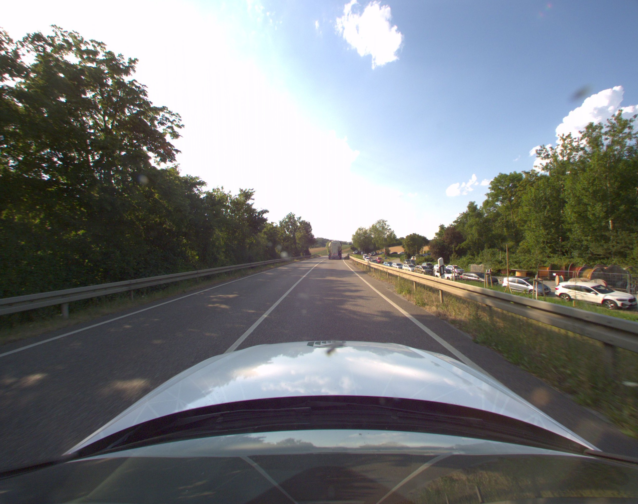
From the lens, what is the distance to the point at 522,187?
4197 cm

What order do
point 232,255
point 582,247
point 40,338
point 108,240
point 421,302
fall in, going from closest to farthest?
point 40,338 < point 421,302 < point 108,240 < point 232,255 < point 582,247

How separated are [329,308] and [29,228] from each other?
9945mm

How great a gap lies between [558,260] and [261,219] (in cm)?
4194

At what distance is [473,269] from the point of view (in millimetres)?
39569

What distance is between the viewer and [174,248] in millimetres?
14567

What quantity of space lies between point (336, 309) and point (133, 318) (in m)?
5.13

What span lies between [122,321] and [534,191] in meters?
50.0

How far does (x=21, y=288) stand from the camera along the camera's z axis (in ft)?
24.0

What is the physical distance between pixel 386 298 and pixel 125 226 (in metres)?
12.3

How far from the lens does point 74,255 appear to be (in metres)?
8.77

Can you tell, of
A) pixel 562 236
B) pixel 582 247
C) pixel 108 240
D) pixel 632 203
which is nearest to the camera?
pixel 108 240

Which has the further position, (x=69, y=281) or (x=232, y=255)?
(x=232, y=255)

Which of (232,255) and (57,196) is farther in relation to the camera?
(232,255)

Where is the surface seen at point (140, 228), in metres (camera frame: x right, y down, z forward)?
(-9.57, -1.13, 12.48)

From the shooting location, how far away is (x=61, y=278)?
27.5 feet

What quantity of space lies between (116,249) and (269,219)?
15772 mm

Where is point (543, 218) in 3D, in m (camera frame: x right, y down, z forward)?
(32.47, -4.67, 35.24)

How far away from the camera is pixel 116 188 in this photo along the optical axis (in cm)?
992

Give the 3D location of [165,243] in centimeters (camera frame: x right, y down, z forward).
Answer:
(-935, -42, 1410)

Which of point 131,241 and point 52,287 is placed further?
point 131,241

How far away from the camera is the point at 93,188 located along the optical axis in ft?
31.0

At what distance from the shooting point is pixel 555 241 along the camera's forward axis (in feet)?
141
